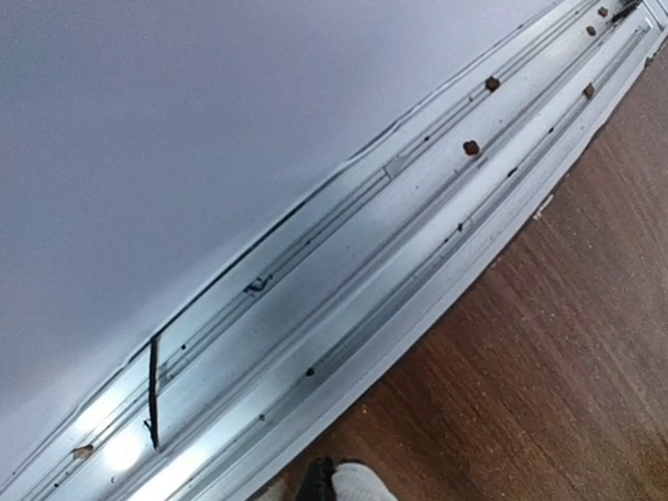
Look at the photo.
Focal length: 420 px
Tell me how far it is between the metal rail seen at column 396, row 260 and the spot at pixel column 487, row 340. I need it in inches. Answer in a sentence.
The straight-line distance between the metal rail seen at column 396, row 260 and the spot at pixel column 487, row 340 is 1.9 inches.
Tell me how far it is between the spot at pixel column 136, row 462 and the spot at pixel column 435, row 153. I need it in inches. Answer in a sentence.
The straight-line distance between the spot at pixel column 136, row 462 and the spot at pixel column 435, row 153 is 8.3 inches.
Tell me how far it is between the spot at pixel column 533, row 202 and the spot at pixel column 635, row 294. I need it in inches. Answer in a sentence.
The straight-line distance between the spot at pixel column 533, row 202 and the spot at pixel column 635, row 294 is 3.2 inches.
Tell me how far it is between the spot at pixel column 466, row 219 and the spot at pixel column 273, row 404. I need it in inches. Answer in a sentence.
The straight-line distance between the spot at pixel column 466, row 219 and the spot at pixel column 273, row 404 is 4.4 inches.
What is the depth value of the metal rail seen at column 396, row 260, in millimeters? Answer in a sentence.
The estimated depth of the metal rail seen at column 396, row 260 from the camera is 169 millimeters.
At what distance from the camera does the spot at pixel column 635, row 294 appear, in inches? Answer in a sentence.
From where the picture was taken, the spot at pixel column 635, row 294 is about 7.0 inches away.
